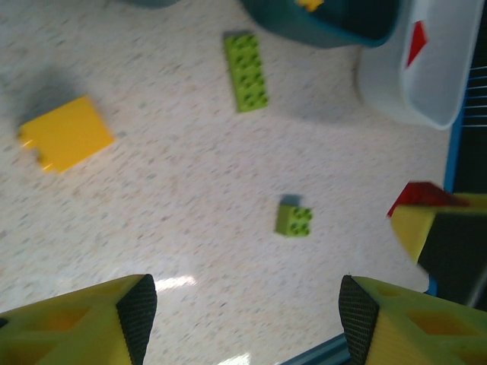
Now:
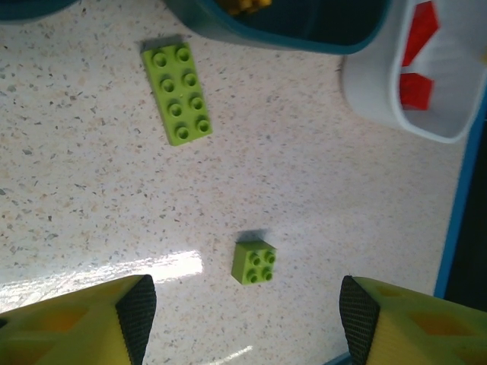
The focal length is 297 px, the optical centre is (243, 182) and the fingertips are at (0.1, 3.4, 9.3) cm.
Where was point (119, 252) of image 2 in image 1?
[195, 198]
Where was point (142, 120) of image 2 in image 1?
[220, 91]
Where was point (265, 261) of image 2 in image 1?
[305, 218]
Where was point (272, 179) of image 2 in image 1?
[305, 153]
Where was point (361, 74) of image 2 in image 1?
[374, 70]
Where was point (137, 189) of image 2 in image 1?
[211, 147]
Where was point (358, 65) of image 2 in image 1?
[372, 64]
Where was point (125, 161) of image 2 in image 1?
[205, 122]
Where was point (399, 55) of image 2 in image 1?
[406, 53]
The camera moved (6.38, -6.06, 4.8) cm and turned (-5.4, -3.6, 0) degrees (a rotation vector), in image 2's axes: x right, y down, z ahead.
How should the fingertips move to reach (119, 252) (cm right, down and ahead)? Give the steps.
In image 1: (195, 198)
Lens distortion: small
Without the rotation = (195, 198) rotated by (5.4, 3.6, 0) degrees = (214, 170)
Disparity in x = 214 − 119 = 95 px
Pixels from centre = 214 − 243 = -29 px
Depth = (focal length × move right − pixels from centre × move ahead) / disparity = (297 × 6.38 − (-29) × 4.8) / 95 = (1894.86 − (-139.2)) / 95 = 2034.06 / 95 = 21.4 cm
Right of the camera = (x − centre x) × depth / focal length = (119 − 243) × 21.4 / 297 = -8.9 cm
Down from the camera = (y − centre y) × depth / focal length = (252 − 182) × 21.4 / 297 = 5.0 cm
From the fingertips = (right, down, depth) − fingertips = (-8.9, 5.0, 21.4) − (0.1, 3.4, 9.3) = (-9.0, 1.6, 12.1) cm
Between the fingers? no
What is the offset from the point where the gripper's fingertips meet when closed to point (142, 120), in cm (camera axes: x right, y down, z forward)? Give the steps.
In image 1: (220, 91)
Lens distortion: small
Without the rotation = (220, 91) rotated by (5.4, 3.6, 0) degrees = (238, 60)
Disparity in x = 238 − 142 = 96 px
Pixels from centre = 238 − 243 = -5 px
Depth = (focal length × move right − pixels from centre × move ahead) / disparity = (297 × 6.38 − (-5) × 4.8) / 96 = (1894.86 − (-24)) / 96 = 1918.86 / 96 = 20.0 cm
Right of the camera = (x − centre x) × depth / focal length = (142 − 243) × 20.0 / 297 = -6.8 cm
Down from the camera = (y − centre y) × depth / focal length = (120 − 182) × 20.0 / 297 = -4.2 cm
From the fingertips = (right, down, depth) − fingertips = (-6.8, -4.2, 20.0) − (0.1, 3.4, 9.3) = (-6.9, -7.6, 10.7) cm
Between the fingers? no
